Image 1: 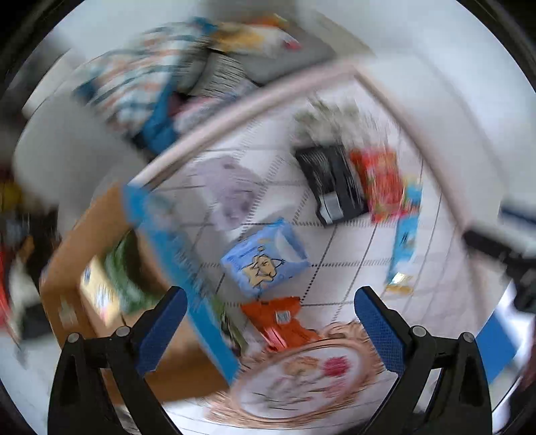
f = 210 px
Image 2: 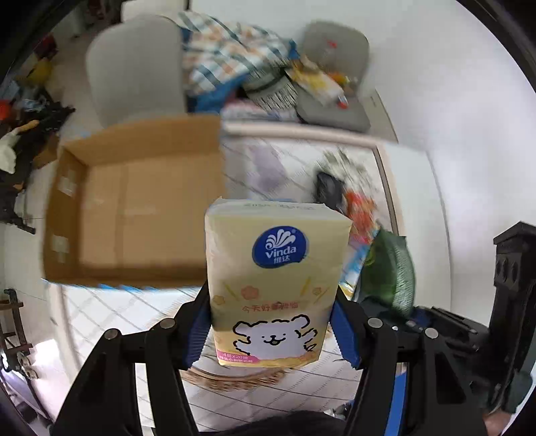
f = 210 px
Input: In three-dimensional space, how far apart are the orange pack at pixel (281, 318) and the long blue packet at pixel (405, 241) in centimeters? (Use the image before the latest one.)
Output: around 20.9 centimetres
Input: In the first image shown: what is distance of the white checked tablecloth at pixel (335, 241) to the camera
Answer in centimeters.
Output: around 27.0 centimetres
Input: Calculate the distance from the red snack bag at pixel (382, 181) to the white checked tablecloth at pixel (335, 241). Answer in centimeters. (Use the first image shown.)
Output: around 10.7 centimetres
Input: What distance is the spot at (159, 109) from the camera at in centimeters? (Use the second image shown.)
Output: around 63.0 centimetres
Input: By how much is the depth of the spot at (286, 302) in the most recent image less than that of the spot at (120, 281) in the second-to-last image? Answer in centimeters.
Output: 14.5 centimetres
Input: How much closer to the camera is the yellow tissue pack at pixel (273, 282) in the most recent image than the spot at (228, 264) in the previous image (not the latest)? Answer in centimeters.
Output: 15.5 centimetres
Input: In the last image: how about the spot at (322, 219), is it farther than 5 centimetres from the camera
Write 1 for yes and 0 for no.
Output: 1
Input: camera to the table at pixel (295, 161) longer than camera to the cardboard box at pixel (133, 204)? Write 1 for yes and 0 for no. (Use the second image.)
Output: 1
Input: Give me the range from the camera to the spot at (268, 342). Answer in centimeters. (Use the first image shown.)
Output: around 25.9 centimetres
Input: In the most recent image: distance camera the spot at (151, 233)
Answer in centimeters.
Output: around 32.3 centimetres
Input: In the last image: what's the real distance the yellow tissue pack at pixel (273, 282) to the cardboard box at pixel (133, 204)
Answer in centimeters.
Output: around 35.5 centimetres
